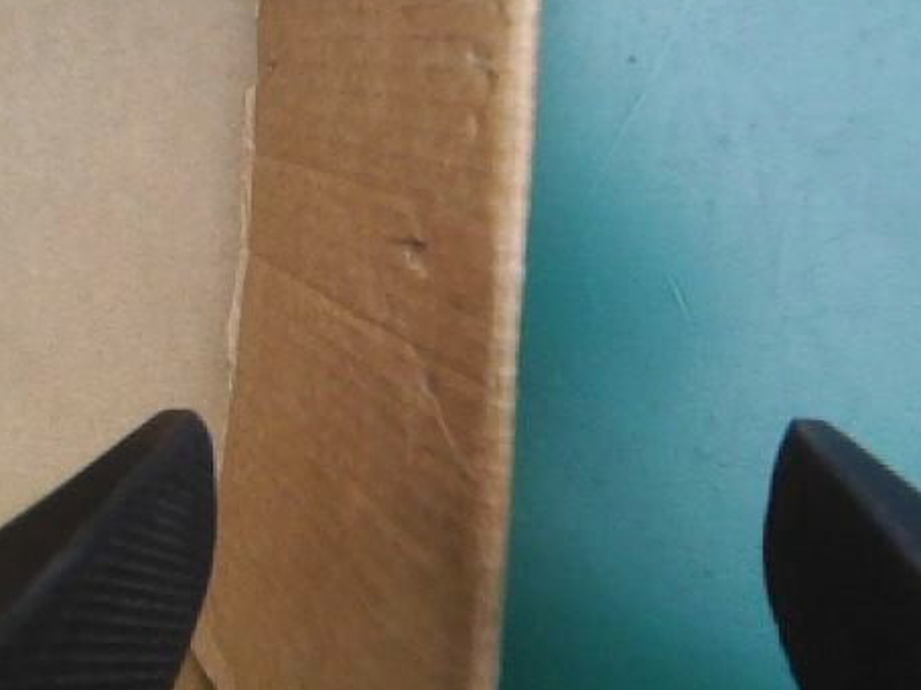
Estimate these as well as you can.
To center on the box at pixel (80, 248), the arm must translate left.
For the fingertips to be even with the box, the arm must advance 12 centimetres.
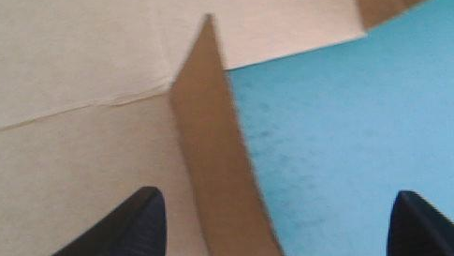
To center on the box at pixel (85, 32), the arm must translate left.
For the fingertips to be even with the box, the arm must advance 12 centimetres.
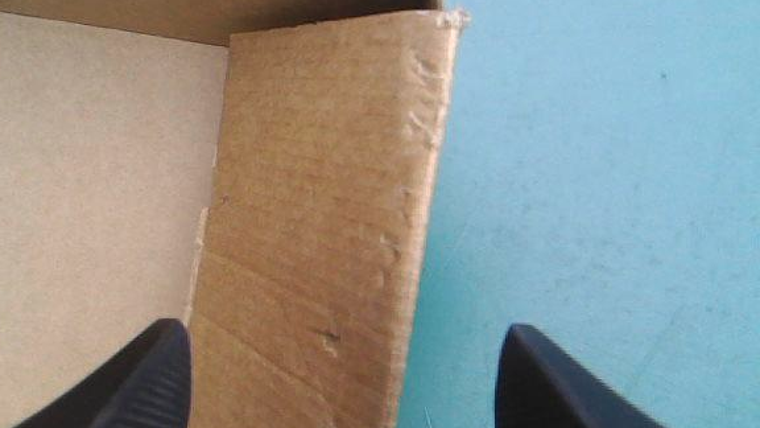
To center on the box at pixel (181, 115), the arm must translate left.
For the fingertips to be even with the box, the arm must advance 15 centimetres.
